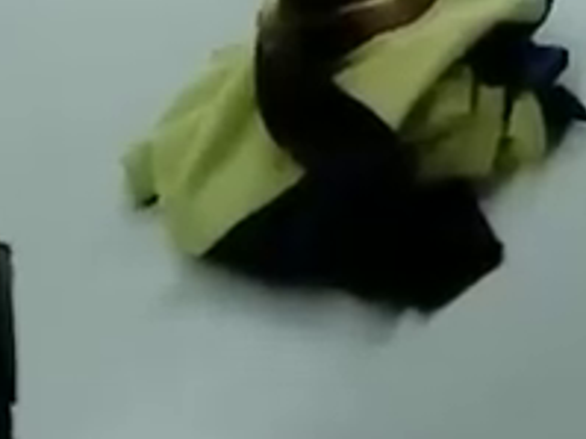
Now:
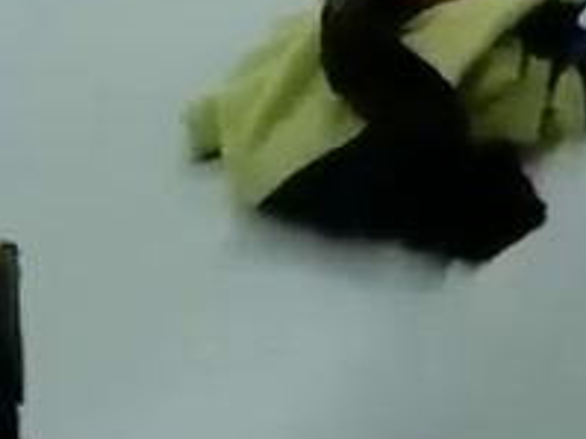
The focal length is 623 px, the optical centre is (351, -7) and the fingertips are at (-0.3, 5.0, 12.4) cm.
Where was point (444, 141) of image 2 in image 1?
[391, 184]
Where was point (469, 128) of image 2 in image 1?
[418, 167]
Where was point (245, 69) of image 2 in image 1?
[180, 109]
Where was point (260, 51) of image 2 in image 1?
[197, 88]
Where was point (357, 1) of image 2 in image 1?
[289, 41]
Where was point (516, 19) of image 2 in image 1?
[465, 47]
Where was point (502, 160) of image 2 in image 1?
[455, 197]
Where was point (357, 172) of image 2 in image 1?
[301, 220]
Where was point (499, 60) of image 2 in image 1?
[447, 94]
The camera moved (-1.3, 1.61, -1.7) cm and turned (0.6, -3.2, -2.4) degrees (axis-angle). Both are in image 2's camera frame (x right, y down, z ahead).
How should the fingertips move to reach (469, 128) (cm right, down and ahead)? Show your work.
Same point in image 1: (418, 167)
Lens distortion: small
Without the rotation = (418, 167) rotated by (-0.6, 3.2, 2.4) degrees = (446, 179)
Parallax in y = 179 − 128 = 51 px
Pixels from centre = 179 − (-7) = 186 px
Depth = (focal length × move down − pixels from centre × move ahead) / parallax = (623 × 1.61 − 186 × (-1.7)) / 51 = (1003.03 − (-316.2)) / 51 = 1319.23 / 51 = 25.9 cm
Right of the camera ≈ 5.1 cm
Down from the camera ≈ 5.8 cm
Offset = (right, down, depth) − fingertips = (5.1, 5.8, 25.9) − (-0.3, 5.0, 12.4) = (5.4, 0.8, 13.5) cm
Between the fingers? no
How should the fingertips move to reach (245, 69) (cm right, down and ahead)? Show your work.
Same point in image 1: (180, 109)
Lens distortion: too large to triangulate
Depth by eye ≈ 32.0 cm
Right of the camera = (x − centre x) × depth / focal length = (245 − 351) × 32.0 / 623 = -5.4 cm
Down from the camera = (y − centre y) × depth / focal length = (69 − (-7)) × 32.0 / 623 = 3.9 cm
Offset = (right, down, depth) − fingertips = (-5.4, 3.9, 32.0) − (-0.3, 5.0, 12.4) = (-5.1, -1.1, 19.6) cm
Between the fingers? no
